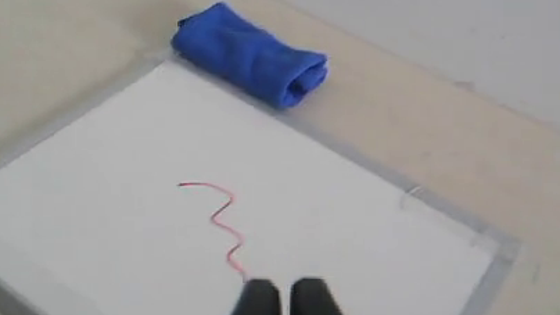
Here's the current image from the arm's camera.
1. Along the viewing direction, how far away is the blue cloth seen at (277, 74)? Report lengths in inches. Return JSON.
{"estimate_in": 25.9}
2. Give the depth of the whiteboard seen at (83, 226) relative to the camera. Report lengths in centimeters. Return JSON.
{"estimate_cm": 54.0}
